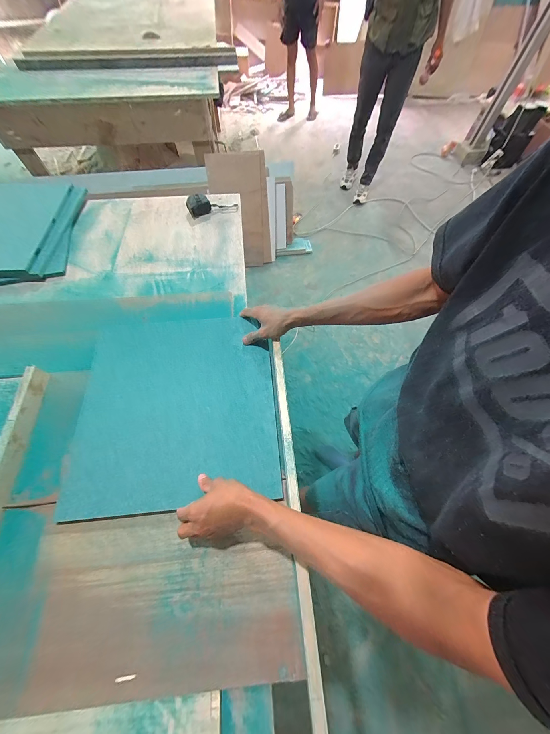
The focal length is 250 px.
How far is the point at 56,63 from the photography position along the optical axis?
4.829 ft

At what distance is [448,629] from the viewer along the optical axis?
0.709 ft

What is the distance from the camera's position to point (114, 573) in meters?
0.40

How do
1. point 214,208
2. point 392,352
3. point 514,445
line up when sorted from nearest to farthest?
point 514,445 < point 214,208 < point 392,352

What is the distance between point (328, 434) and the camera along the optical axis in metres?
1.29

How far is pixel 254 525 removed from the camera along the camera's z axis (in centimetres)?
35.3

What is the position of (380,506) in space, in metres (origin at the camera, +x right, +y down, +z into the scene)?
(0.193, 0.255, 0.450)

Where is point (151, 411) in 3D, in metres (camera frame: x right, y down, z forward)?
(-0.254, 0.092, 0.507)

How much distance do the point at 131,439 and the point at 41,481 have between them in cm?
16.9

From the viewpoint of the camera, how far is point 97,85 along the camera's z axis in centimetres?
133.8

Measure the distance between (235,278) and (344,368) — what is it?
3.242ft

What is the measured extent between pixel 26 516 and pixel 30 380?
0.25 meters

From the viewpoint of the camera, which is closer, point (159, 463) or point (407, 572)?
point (407, 572)

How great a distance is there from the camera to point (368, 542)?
29.0 cm

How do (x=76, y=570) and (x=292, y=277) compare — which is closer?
(x=76, y=570)

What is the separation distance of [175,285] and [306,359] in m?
0.98

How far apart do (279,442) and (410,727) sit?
1.27 meters

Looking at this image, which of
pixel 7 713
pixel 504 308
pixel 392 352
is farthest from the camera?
pixel 392 352

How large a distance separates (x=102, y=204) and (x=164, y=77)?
1090 millimetres

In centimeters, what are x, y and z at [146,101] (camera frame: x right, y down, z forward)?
(-67.2, -138.4, 128.2)

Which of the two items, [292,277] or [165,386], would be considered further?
[292,277]

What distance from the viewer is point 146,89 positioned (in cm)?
127.7

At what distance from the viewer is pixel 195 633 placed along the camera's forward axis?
0.37 m
